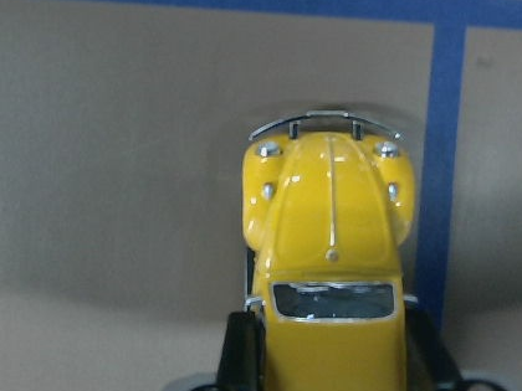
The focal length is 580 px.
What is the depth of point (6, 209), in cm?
17.1
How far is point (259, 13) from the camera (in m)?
0.171
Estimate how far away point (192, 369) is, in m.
0.178
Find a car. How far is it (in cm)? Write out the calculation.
Pixel: (329, 190)
Endpoints: (251, 274), (402, 274)
Span in pixels = 402 − 251 = 151 px
Physical span ≈ 3.7 cm
Depth = focal length × physical span / span in pixels = 580 × 3.7 / 151 = 14.2 cm
